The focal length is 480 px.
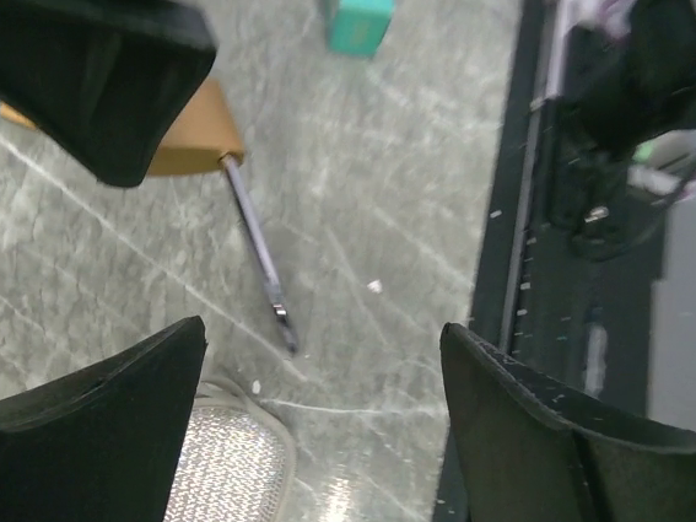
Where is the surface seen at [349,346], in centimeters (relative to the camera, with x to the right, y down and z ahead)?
(0.1, 5.9, 32.6)

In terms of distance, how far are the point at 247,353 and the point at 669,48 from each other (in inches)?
12.68

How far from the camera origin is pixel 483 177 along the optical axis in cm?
38.4

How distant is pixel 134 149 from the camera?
16.2cm

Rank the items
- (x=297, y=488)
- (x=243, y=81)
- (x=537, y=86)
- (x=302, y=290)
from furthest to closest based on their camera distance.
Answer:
(x=537, y=86) > (x=243, y=81) > (x=302, y=290) > (x=297, y=488)

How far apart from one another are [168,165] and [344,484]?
0.734 feet

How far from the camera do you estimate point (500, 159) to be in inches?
15.57

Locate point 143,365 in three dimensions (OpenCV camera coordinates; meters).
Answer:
(-0.045, 0.023, 0.103)

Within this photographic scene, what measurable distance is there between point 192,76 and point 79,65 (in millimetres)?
30

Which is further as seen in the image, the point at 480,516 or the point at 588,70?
the point at 588,70

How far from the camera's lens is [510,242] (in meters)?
0.38

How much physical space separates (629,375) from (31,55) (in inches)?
15.99

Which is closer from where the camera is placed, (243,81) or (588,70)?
(243,81)

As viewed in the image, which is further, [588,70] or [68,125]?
[588,70]

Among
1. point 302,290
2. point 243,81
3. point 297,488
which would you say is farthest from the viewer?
point 243,81

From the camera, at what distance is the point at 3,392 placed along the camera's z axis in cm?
27.3

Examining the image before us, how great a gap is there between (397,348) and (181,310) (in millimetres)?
147

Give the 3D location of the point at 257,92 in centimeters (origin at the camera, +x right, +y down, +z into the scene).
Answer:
(-6.8, -12.5, 35.9)

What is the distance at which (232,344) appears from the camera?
309 millimetres

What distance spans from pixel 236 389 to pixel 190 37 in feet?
0.74

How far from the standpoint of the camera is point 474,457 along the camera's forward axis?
0.11 m

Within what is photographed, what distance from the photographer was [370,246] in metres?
0.35

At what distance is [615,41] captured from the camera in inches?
17.56
